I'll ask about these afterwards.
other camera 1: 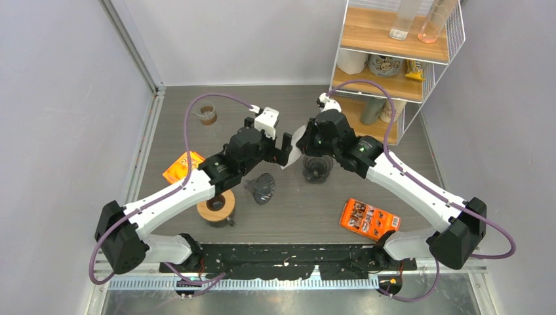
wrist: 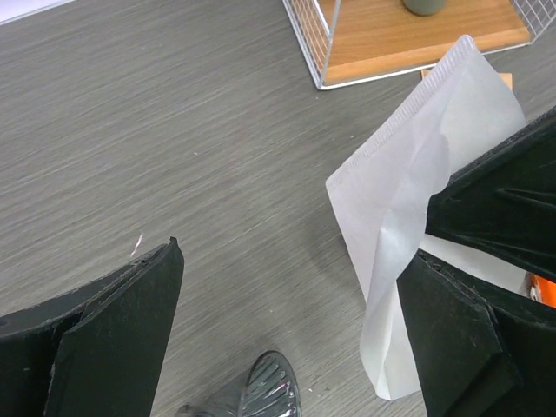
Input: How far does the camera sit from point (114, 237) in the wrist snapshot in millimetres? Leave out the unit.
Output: 379
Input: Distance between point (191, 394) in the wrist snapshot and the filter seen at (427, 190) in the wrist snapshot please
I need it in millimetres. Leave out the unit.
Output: 293
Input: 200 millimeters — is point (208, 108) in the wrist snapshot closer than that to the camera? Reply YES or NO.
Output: NO
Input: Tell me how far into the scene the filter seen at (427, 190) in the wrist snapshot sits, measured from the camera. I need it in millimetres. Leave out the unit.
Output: 133
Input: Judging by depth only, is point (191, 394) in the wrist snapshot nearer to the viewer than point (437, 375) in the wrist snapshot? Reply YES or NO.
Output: NO
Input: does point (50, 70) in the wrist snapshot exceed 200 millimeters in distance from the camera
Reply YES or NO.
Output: YES
